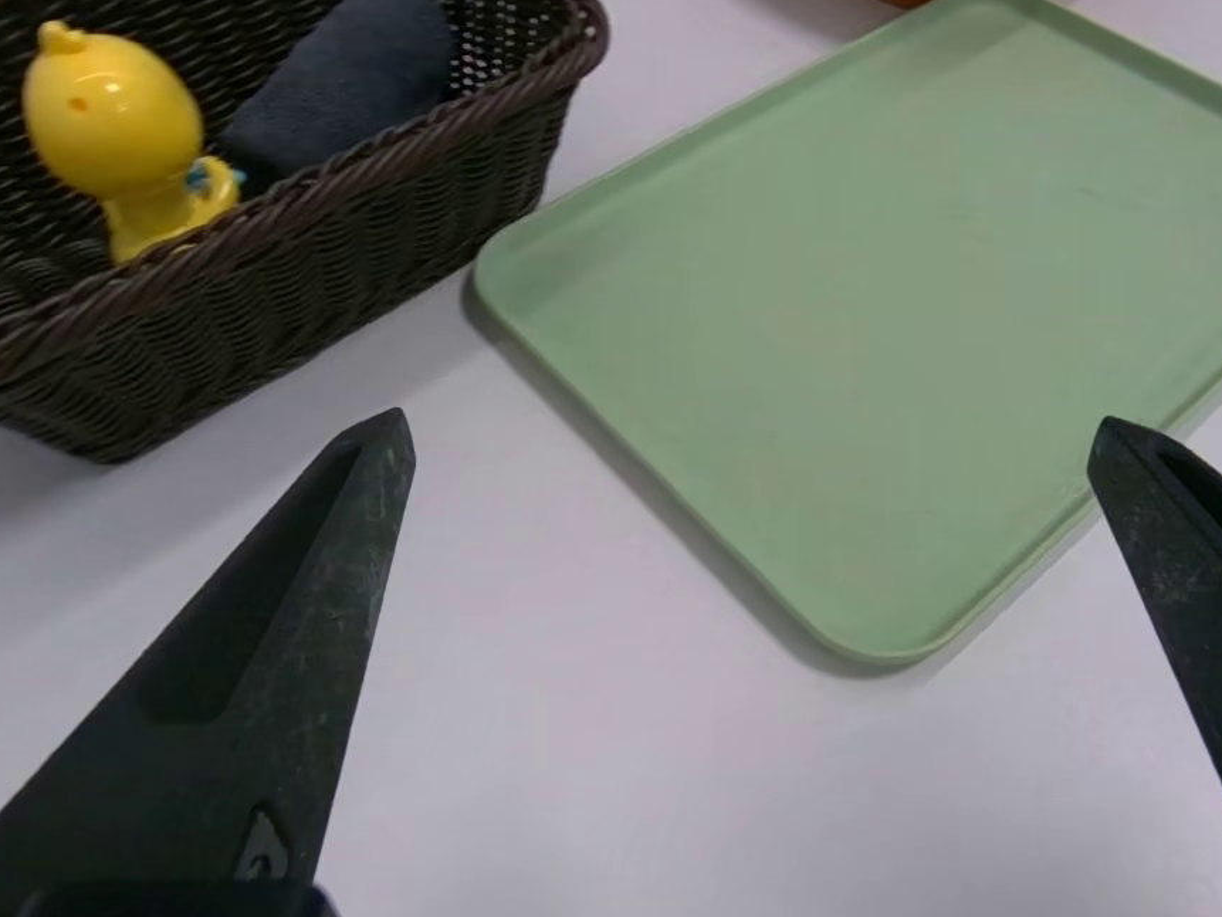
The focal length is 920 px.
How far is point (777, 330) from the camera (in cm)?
39.8
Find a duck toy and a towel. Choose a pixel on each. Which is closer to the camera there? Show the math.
Duck toy: pixel (109, 105), depth ≈ 30.1 cm
Towel: pixel (355, 81), depth ≈ 39.3 cm
Comparison: 30.1 < 39.3
Closer: duck toy
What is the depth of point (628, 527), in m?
0.35
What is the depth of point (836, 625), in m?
0.32
